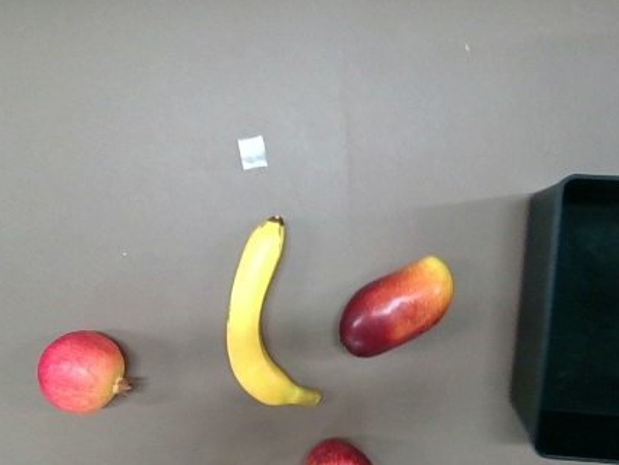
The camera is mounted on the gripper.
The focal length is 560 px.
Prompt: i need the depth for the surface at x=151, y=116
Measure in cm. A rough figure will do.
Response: around 55cm

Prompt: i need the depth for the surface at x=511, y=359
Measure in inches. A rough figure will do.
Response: around 22in

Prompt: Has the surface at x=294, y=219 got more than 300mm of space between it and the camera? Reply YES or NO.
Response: YES

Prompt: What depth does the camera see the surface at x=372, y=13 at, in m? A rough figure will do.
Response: around 0.55m

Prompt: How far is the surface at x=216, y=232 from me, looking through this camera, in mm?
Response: around 553mm

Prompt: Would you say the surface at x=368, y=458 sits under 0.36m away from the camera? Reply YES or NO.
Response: NO

